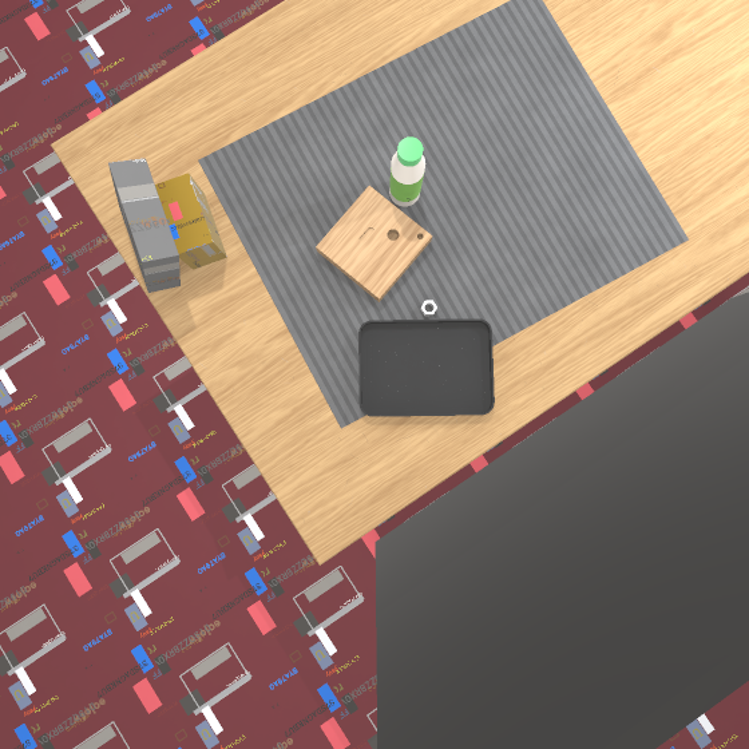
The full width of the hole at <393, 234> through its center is 1.6 cm.
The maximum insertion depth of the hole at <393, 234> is 1.4 cm.
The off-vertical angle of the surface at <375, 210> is 90 degrees.
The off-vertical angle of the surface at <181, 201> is 90 degrees.
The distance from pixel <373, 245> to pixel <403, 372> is 17.6 cm.
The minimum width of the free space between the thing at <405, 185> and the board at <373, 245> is 1.0 cm.
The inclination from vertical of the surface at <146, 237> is 69 degrees.
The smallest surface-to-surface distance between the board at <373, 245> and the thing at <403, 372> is 2.7 cm.
